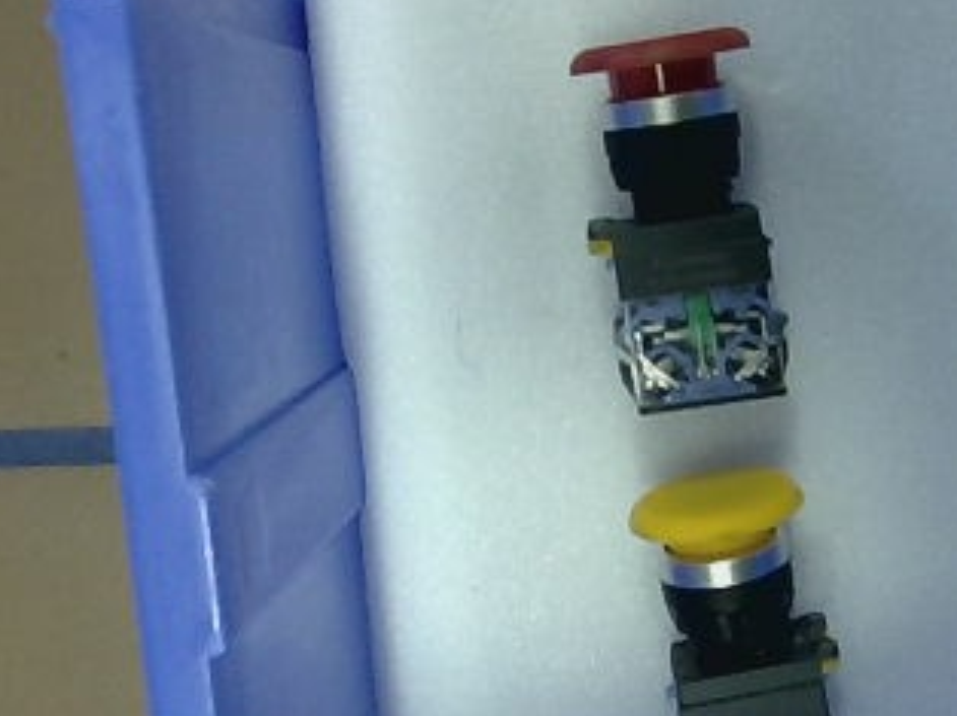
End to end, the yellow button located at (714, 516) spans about 3.7 centimeters.
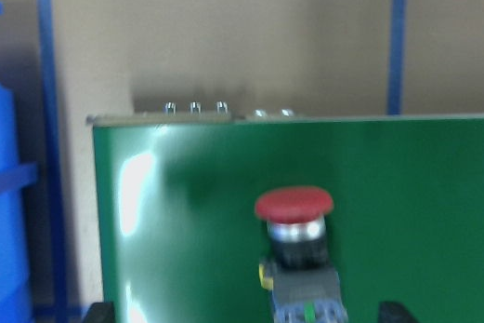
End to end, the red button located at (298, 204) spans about 4.3 centimeters.
